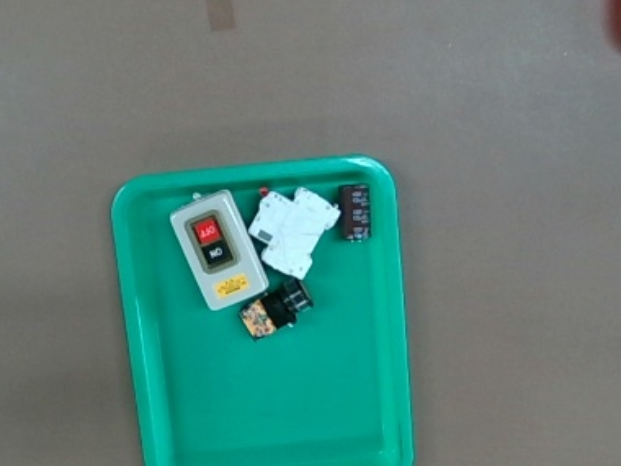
[request] How far away does point (196, 0) sit from the point where this was shot?
[reply] 23.2 inches
[request] Report the depth value at the green tray at (273, 445).
[reply] 25.3 inches
[request] In this picture, how far from the camera is point (126, 460)?
[reply] 25.0 inches
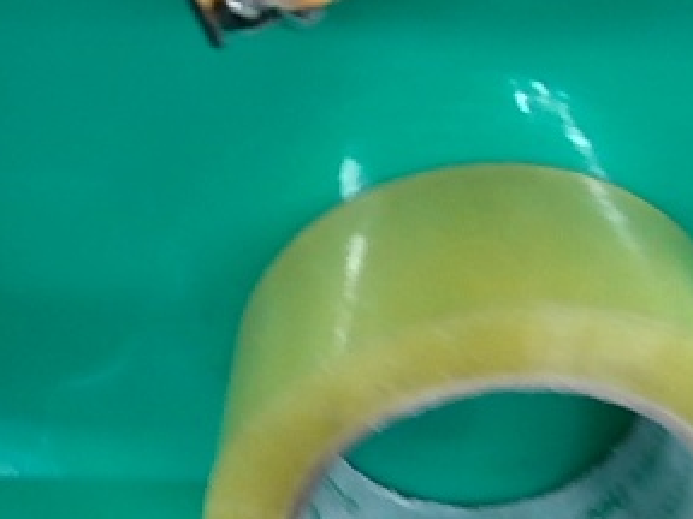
[request] How far away does point (330, 99) sit from the point where this was shot?
[reply] 6.9 inches
[request] Report the depth value at the tape at (518, 452).
[reply] 8.8 inches
[request] In this picture, how far from the camera is point (595, 301)?
[reply] 5.9 inches
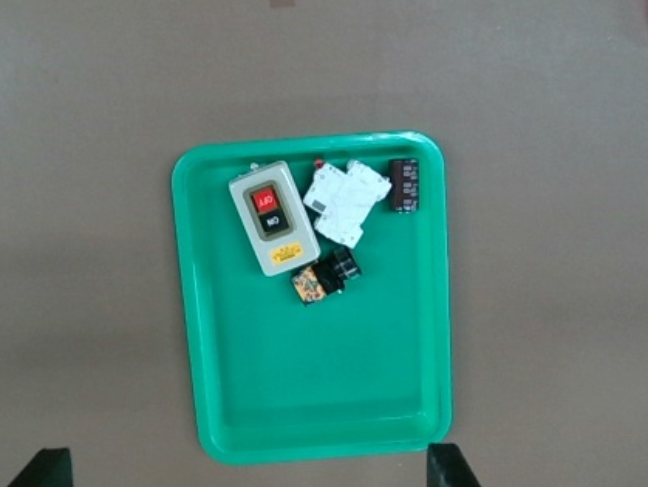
[request] How far away does the green tray at (317, 395) sit from the point where this was shot?
[reply] 25.6 inches
[request] Report the depth value at point (512, 192).
[reply] 24.6 inches
[request] In this picture, how far from the camera is point (429, 408)?
[reply] 25.5 inches
